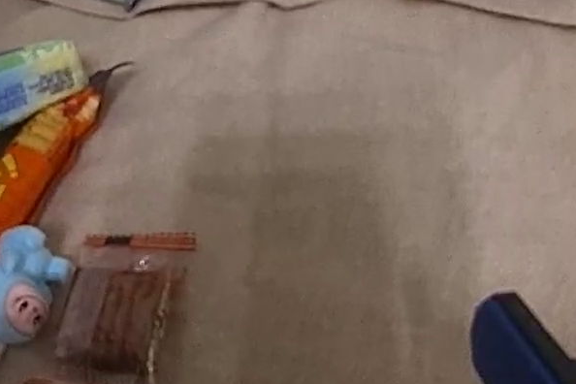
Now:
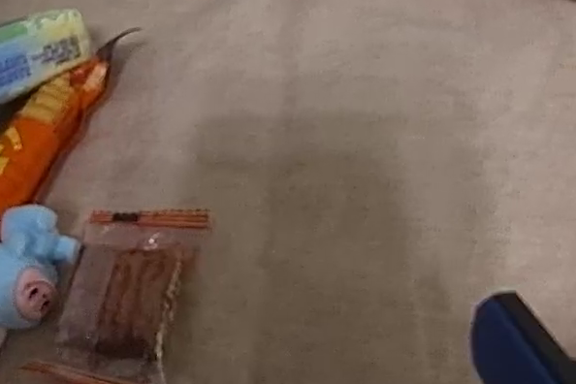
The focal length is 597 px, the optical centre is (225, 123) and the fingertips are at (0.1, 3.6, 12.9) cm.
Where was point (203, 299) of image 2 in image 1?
[192, 317]
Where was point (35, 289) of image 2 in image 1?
[25, 302]
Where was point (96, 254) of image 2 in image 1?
[90, 276]
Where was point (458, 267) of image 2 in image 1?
[434, 283]
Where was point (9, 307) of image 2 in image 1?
[3, 322]
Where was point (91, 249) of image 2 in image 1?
[85, 271]
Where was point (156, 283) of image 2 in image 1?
[147, 302]
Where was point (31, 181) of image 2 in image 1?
[27, 206]
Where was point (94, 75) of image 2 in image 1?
[87, 105]
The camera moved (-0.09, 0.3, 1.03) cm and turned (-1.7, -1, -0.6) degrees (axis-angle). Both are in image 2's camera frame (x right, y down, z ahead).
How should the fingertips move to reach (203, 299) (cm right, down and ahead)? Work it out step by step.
In image 1: (192, 317)
Lens distortion: small
Corrected for the turn = (192, 317) rotated by (1.7, 1, 0.6) degrees = (201, 297)
Shift in x = 201 - 203 = -2 px, too small to triangulate
Depth: about 16.1 cm
Right of the camera: about -0.6 cm
Down from the camera: about 4.9 cm
Offset = (right, down, depth) - fingertips = (-0.6, 4.9, 16.1) - (0.1, 3.6, 12.9) = (-0.7, 1.3, 3.2) cm
Between the fingers? no
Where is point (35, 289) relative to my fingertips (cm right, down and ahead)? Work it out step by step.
In image 1: (25, 302)
Lens distortion: too large to triangulate
Depth: about 16.2 cm
Right of the camera: about -5.5 cm
Down from the camera: about 4.8 cm
Offset = (right, down, depth) - fingertips = (-5.5, 4.8, 16.2) - (0.1, 3.6, 12.9) = (-5.6, 1.2, 3.3) cm
Between the fingers? no
